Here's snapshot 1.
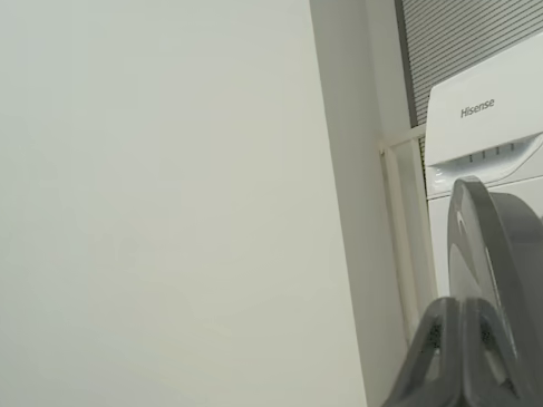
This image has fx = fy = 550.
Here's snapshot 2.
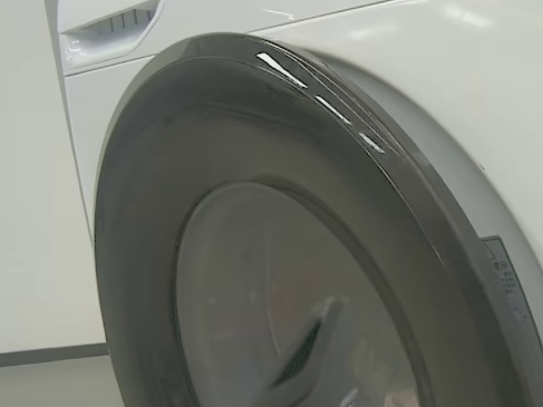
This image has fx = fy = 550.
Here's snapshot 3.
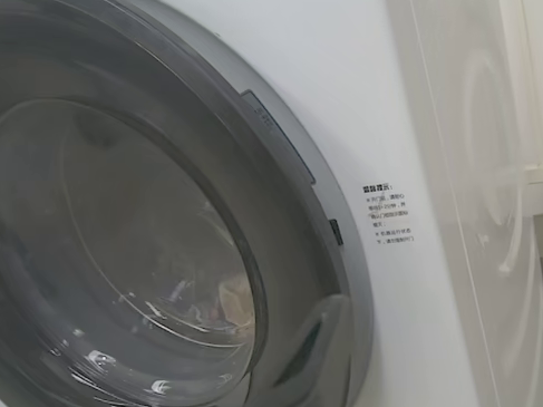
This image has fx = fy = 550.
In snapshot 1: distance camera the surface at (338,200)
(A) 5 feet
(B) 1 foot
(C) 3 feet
A
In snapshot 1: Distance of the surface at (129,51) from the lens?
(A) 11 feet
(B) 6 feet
B
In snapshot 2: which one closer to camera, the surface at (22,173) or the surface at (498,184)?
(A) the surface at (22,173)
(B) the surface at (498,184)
B
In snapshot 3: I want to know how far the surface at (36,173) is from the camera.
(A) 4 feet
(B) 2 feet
B
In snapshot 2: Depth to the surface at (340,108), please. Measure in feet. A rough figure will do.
1 foot
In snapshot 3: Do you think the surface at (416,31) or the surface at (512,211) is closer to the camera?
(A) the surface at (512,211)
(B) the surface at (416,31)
B
